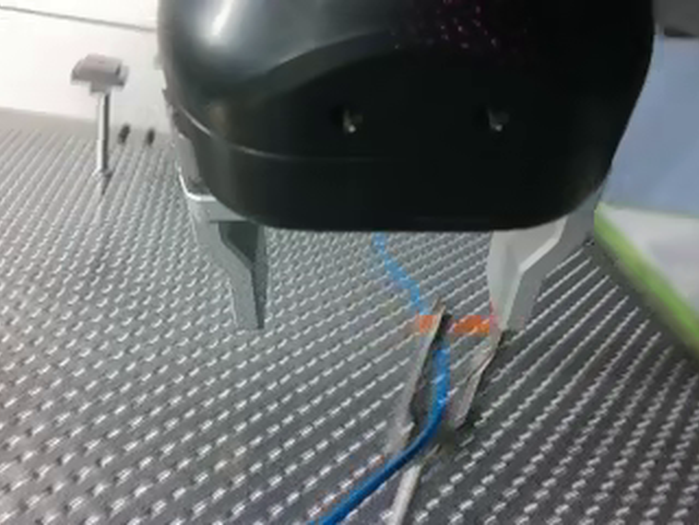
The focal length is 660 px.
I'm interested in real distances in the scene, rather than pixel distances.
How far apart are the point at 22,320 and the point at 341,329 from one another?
0.23 meters

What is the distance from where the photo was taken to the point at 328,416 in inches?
16.57

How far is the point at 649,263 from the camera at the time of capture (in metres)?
0.75

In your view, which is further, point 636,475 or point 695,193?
point 695,193

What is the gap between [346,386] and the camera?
44.7 centimetres

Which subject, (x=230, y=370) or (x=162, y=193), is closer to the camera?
(x=230, y=370)

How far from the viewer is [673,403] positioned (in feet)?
1.67

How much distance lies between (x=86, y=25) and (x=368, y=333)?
532 mm

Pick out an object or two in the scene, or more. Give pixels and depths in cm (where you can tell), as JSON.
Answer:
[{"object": "clip-topped post", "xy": [101, 108], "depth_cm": 62.7}, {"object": "blue cable", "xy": [440, 394]}, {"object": "post clip", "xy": [444, 329]}]

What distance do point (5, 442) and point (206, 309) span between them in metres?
0.18

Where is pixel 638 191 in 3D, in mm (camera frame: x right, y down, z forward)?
(430, -105, 1007)

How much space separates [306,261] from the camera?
59.5 centimetres

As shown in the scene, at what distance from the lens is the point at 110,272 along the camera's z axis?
1.685ft

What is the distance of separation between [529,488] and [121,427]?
0.796ft

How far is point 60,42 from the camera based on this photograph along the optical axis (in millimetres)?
780

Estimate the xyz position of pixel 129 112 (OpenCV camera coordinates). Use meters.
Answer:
(-0.272, -0.185, 0.824)

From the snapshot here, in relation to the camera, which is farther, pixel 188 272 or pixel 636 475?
pixel 188 272

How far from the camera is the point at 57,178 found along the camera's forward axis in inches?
25.37
